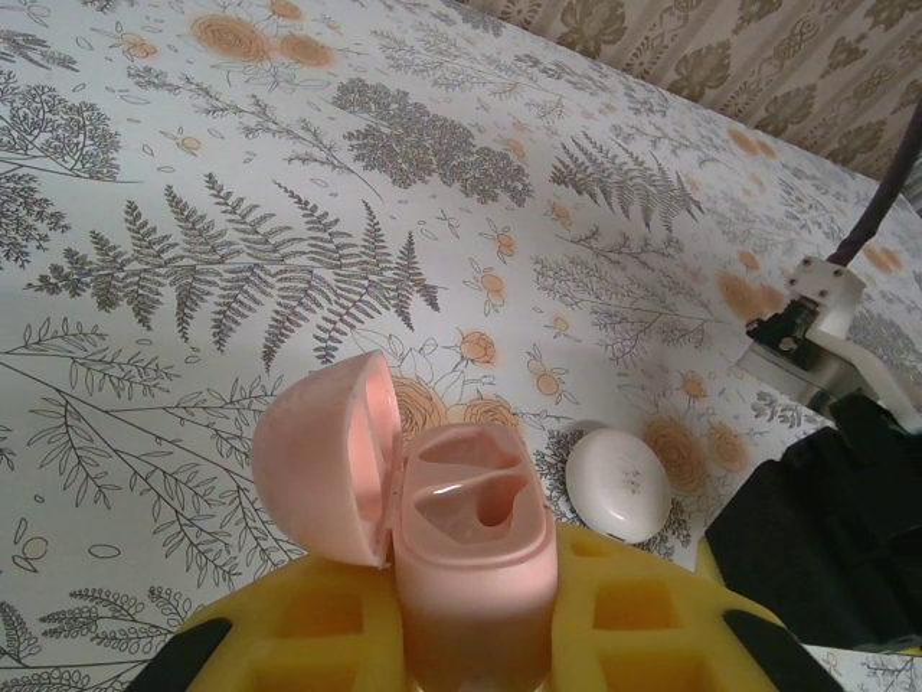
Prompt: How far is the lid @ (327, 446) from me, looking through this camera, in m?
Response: Somewhere near 0.065 metres.

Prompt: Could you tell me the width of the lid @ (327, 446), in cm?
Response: Something like 2.1 centimetres.

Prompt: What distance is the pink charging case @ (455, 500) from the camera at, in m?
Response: 0.078 metres, roughly.

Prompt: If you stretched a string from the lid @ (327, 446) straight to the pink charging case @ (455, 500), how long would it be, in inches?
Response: Looks like 0.9 inches.

